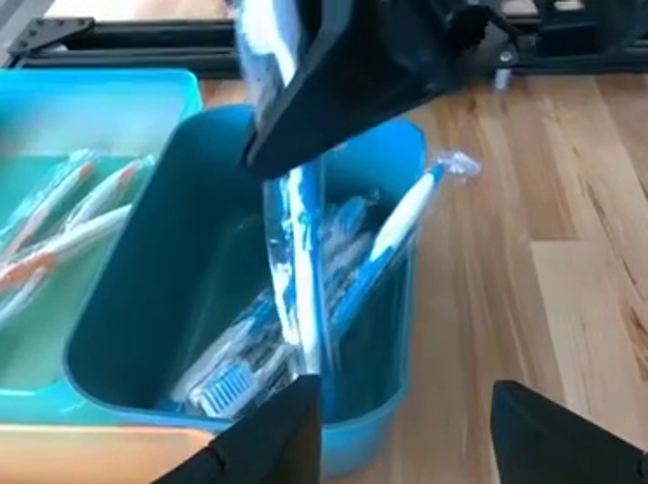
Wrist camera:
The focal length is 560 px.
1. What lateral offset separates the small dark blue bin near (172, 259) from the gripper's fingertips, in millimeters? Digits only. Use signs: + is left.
115
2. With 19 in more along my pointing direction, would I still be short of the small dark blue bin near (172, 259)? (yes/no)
No.
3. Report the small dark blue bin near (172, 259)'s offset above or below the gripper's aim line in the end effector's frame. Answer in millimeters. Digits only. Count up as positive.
-23
